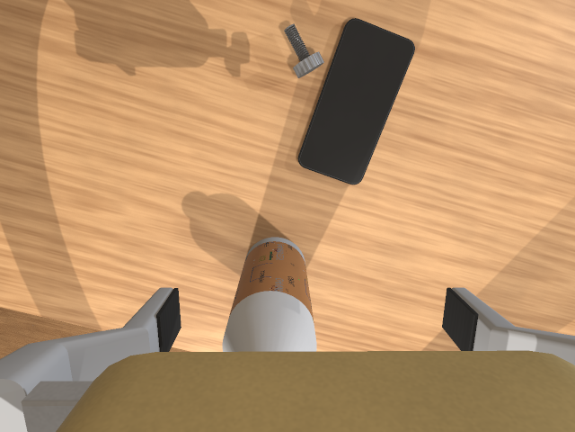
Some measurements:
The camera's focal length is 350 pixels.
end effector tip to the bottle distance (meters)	0.149
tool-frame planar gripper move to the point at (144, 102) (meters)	left: 0.150 and up: 0.081
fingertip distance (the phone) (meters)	0.288
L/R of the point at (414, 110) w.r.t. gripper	right
